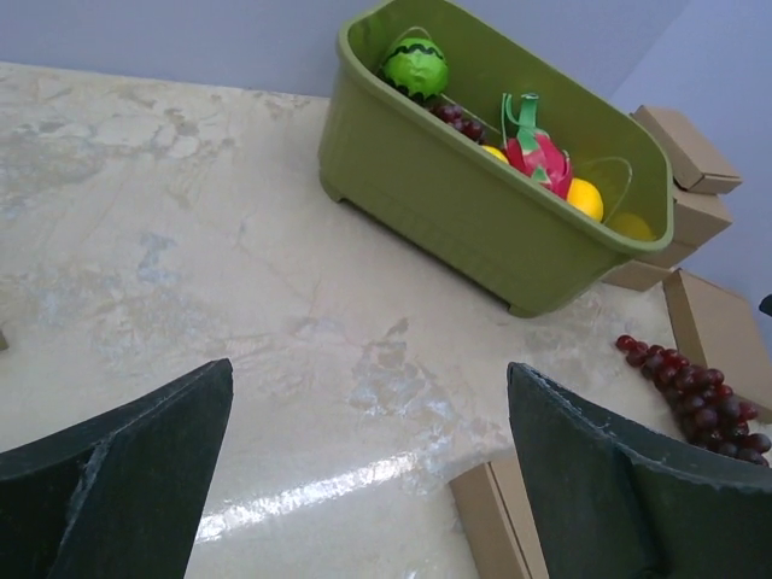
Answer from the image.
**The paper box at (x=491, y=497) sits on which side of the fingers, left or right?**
With respect to the fingers, the paper box at (x=491, y=497) is located on the right.

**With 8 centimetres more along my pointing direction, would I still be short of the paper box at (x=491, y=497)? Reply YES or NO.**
NO.

